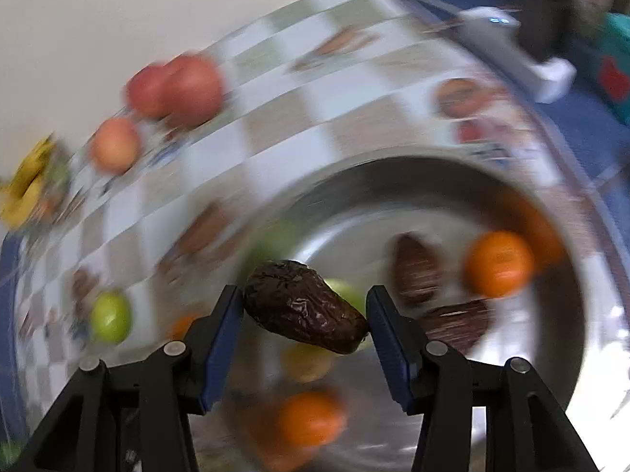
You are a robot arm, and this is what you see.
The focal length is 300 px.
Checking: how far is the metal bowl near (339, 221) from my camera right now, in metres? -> 0.198 m
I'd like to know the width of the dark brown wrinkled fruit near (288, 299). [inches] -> 1.1 in
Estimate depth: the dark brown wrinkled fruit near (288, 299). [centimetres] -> 11.1 cm
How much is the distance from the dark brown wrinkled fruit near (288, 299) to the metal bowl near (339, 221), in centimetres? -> 9.6 cm
